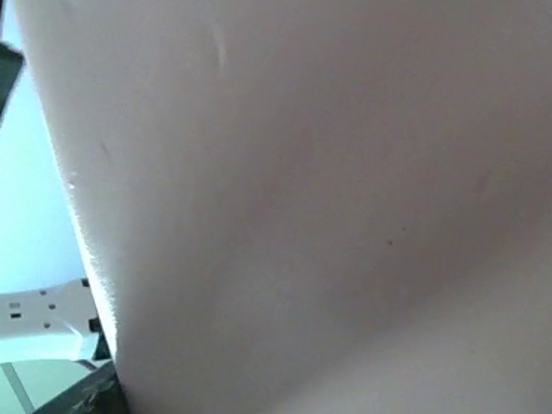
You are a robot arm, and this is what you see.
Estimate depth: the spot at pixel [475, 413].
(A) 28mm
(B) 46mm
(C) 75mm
C
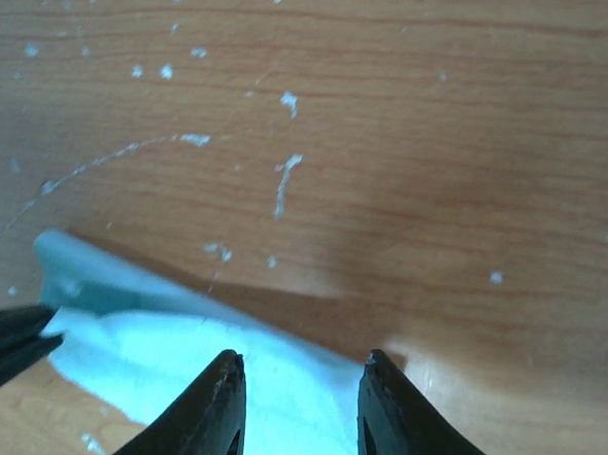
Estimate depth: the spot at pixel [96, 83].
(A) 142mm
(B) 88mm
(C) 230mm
A
